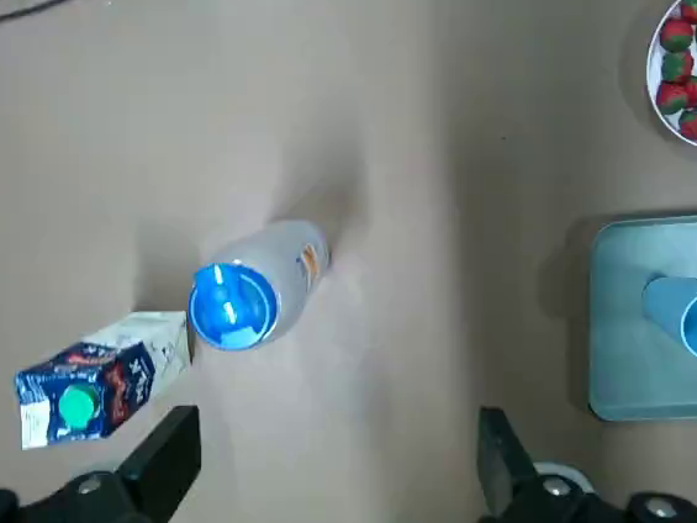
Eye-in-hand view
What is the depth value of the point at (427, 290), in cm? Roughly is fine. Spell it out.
Fifty-eight centimetres.
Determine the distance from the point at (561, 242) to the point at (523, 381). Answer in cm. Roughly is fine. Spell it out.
Eighteen centimetres.
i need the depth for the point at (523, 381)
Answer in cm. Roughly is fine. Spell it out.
Fifty-nine centimetres.
